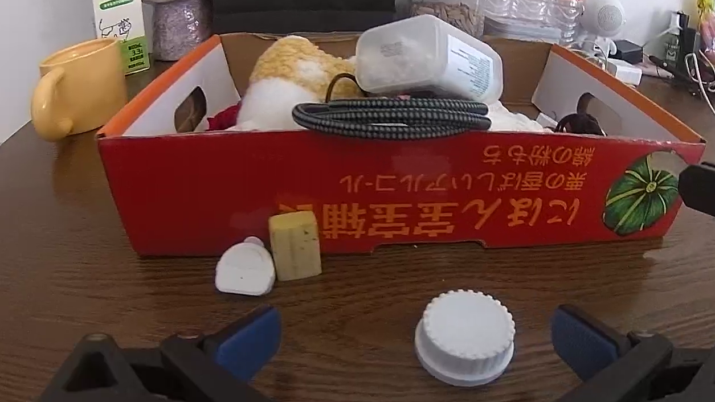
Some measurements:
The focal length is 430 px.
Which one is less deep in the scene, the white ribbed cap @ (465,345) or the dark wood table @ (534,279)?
The white ribbed cap.

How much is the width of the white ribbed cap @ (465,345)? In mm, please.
Around 39 mm.

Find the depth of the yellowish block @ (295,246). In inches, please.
Around 7.3 in.

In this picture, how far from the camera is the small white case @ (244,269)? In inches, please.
Around 7.2 in.

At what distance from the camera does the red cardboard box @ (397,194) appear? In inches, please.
Around 7.6 in.

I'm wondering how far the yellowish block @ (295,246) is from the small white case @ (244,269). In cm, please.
Around 2.7 cm.

